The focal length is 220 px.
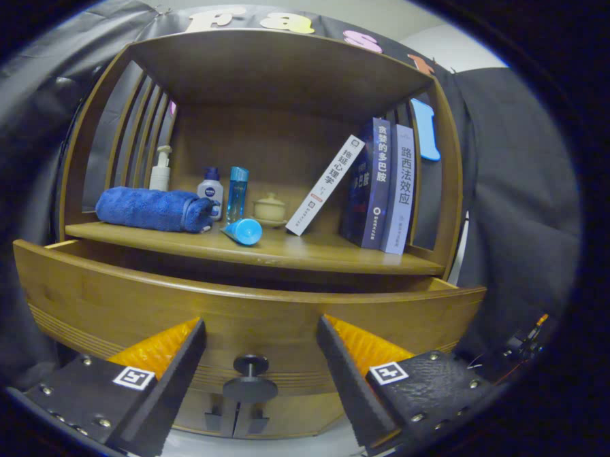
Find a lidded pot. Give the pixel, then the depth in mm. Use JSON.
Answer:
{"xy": [269, 208], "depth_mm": 442}

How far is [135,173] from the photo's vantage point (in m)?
0.326

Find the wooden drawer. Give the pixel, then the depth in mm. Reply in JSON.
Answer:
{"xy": [147, 303], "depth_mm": 114}

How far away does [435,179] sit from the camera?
687 millimetres

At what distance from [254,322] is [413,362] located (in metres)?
0.103

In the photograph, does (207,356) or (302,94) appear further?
(302,94)

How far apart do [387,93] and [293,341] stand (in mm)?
508

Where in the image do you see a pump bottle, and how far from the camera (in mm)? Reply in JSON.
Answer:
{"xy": [161, 168], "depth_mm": 385}

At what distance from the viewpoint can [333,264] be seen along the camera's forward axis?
24.3 centimetres

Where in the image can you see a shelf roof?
[269, 69]

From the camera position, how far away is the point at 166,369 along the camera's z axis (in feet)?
0.212

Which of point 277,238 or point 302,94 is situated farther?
point 302,94

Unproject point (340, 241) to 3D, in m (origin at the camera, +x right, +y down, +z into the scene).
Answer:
(0.068, 0.026, 0.415)

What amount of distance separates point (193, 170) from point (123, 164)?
0.684ft

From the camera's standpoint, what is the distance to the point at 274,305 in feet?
0.444

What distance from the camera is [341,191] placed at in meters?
0.565

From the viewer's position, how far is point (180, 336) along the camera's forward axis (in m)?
0.100

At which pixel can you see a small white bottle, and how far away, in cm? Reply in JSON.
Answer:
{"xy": [210, 188], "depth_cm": 44.1}

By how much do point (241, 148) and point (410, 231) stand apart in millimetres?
436

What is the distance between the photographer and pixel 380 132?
13.57 inches

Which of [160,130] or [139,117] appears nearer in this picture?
[139,117]

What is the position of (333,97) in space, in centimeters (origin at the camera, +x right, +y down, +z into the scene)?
(8.1, -34.1, 42.5)

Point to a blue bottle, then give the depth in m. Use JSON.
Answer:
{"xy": [237, 191], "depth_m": 0.447}
